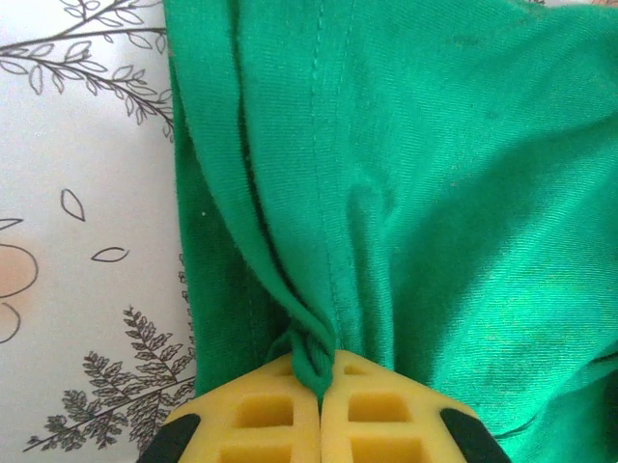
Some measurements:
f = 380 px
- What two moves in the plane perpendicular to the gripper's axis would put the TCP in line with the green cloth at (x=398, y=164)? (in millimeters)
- The gripper should go 20 millimeters to the right and 45 millimeters up.
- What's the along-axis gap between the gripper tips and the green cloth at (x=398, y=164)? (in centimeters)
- About 2.5 centimeters along the axis.
